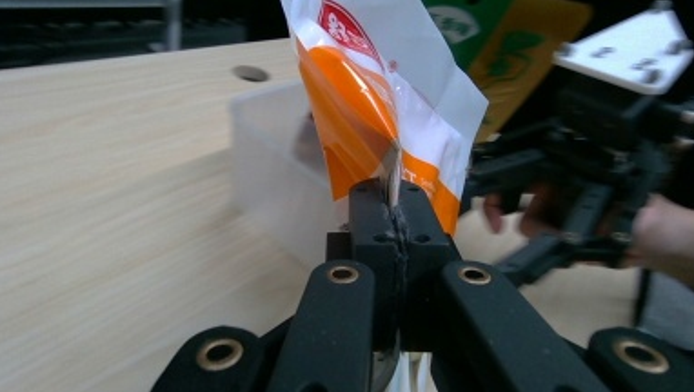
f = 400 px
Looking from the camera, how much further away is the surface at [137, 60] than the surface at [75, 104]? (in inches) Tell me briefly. Just about 3.6 in.
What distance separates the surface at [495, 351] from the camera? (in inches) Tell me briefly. The surface at [495, 351] sits about 2.2 in away.
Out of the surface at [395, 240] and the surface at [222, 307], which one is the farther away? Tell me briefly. The surface at [222, 307] is deeper.
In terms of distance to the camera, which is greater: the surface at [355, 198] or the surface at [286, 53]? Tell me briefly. the surface at [286, 53]
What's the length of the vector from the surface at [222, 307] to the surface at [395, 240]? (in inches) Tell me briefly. Straight line: 8.2 in.
